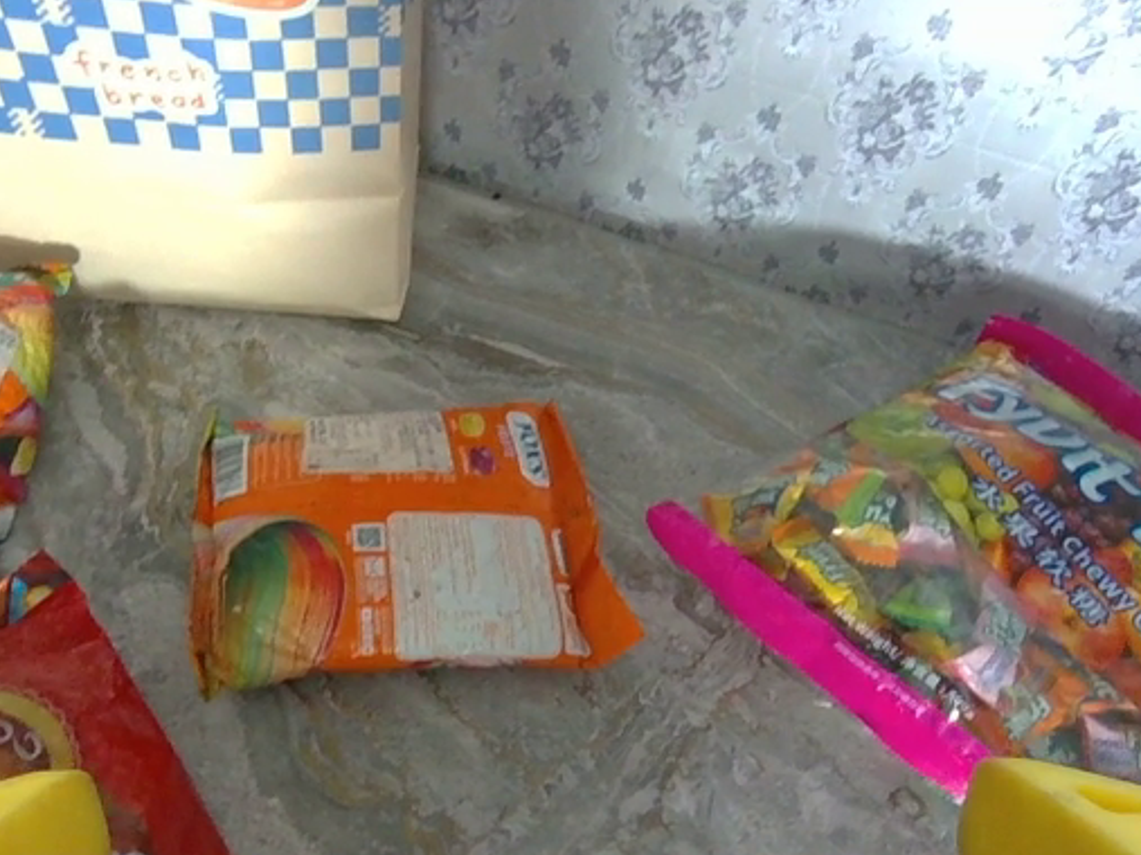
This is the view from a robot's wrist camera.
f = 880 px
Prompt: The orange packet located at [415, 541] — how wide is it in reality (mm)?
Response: It measures about 155 mm.

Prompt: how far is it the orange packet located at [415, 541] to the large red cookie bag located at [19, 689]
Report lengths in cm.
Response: That's roughly 13.6 cm.

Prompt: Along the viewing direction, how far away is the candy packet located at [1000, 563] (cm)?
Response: Roughly 33.5 cm from the viewpoint.

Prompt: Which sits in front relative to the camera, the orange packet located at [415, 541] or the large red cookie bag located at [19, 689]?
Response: The large red cookie bag is closer.

